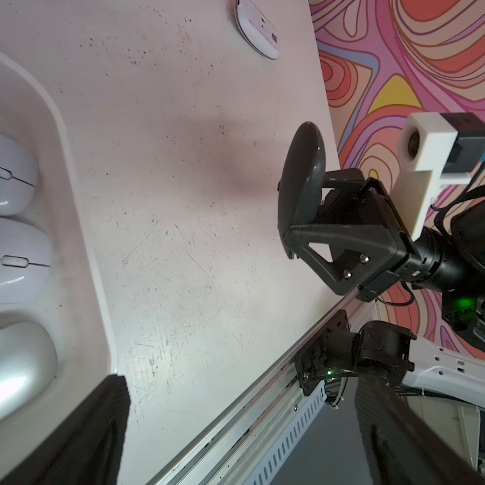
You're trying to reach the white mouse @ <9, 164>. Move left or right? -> Relative to the gripper, the white mouse @ <9, 164> is on the left.
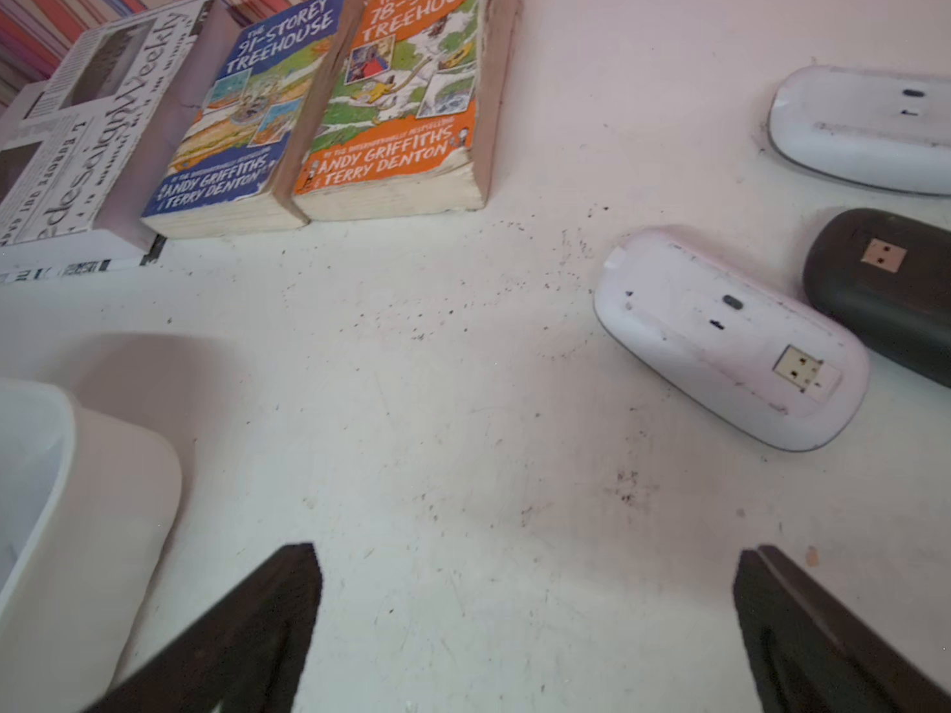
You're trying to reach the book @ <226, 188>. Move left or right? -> Relative to the gripper, the book @ <226, 188> is on the left.
